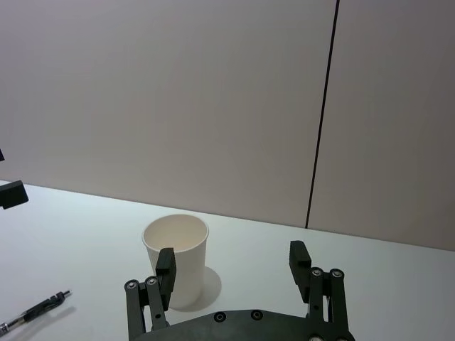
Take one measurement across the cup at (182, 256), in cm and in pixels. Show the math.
Actual size ≈ 12.4 cm
Opposite edges: (169, 216), (197, 297)
Apparent size = √((197 − 169)² + (297 − 216)²) = 86 px
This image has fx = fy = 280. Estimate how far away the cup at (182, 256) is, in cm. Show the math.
Distance = focal length × actual size ÷ apparent size = 280 × 12.4 ÷ 86 = 40.4 cm
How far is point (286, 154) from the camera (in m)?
0.52
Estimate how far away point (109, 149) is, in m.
0.63
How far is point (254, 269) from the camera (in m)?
0.47
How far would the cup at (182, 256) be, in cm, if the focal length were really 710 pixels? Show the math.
Distance = focal length × actual size ÷ apparent size = 710 × 12.4 ÷ 86 = 102.4 cm
